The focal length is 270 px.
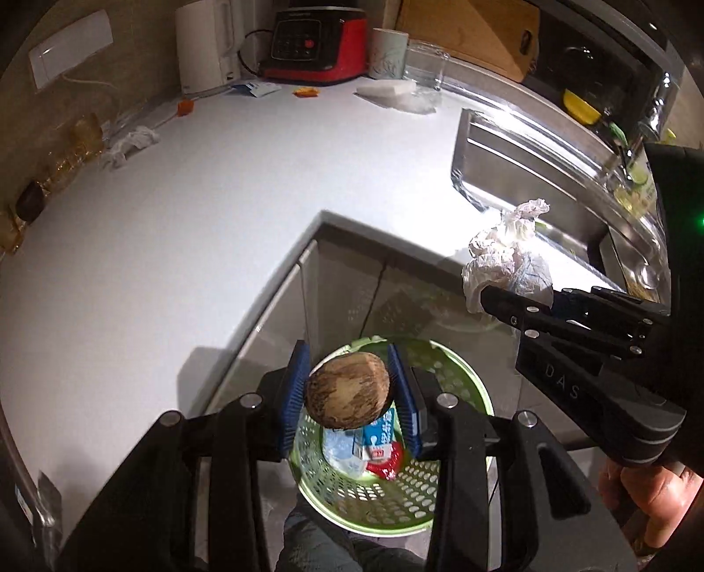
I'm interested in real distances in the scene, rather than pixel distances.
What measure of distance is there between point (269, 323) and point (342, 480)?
13.82 inches

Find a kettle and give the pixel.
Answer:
[208, 44]

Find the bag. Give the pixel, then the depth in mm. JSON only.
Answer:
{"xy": [511, 250], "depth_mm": 154}

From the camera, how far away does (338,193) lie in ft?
0.840

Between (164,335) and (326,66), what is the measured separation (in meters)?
0.542

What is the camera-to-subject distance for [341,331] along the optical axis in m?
0.473

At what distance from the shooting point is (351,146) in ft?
1.015

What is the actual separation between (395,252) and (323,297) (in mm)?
169

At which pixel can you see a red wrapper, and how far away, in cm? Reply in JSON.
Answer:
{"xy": [390, 464], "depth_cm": 45.3}

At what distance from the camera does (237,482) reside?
1.85 inches

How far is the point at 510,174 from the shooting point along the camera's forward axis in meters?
0.534

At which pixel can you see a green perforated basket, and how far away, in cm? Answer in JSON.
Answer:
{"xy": [457, 384], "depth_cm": 35.1}

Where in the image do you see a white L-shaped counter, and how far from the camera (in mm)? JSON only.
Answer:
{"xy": [175, 220], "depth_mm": 225}

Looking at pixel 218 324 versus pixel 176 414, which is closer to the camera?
pixel 176 414

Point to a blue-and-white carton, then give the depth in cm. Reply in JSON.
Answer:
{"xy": [379, 439], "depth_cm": 47.1}

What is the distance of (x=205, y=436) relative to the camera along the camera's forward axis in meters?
0.066

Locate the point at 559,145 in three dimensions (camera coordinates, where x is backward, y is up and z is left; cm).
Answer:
(-47.1, 36.7, -55.5)

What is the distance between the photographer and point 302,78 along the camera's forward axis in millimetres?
436

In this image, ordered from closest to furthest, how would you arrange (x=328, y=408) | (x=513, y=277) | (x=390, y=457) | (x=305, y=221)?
(x=328, y=408) → (x=513, y=277) → (x=305, y=221) → (x=390, y=457)

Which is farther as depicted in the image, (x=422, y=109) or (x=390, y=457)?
(x=390, y=457)

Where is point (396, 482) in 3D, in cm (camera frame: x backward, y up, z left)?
(-40.2, -36.6, -9.1)

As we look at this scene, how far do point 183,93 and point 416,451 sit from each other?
28.67 inches

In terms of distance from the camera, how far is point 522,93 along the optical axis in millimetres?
439
